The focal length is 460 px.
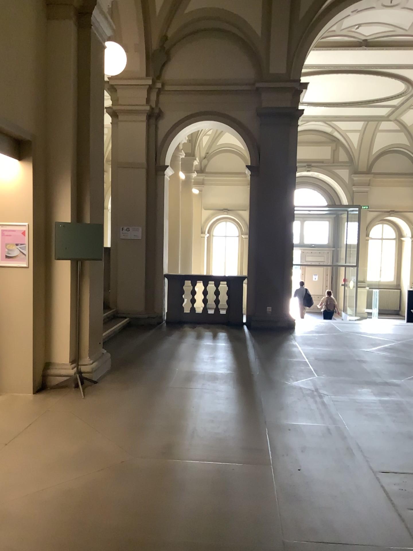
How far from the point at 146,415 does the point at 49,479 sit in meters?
1.29

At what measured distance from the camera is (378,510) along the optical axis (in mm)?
2775

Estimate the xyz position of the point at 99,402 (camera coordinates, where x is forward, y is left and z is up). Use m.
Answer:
(4.55, 1.06, -1.32)

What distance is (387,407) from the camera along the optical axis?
15.0 ft

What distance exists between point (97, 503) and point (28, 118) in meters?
3.75

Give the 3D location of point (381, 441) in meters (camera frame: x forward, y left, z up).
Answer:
(3.75, -1.43, -1.40)

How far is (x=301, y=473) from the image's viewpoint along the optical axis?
3.19 meters

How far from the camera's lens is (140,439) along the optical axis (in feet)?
12.1

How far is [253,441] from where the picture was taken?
371 cm

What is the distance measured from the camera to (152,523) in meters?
2.57

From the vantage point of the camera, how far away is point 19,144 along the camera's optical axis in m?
4.62

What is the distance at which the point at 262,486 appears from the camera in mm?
3012

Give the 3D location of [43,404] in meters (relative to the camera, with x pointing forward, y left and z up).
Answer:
(4.49, 1.59, -1.32)

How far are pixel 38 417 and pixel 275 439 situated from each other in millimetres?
2104

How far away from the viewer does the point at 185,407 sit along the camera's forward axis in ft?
14.7
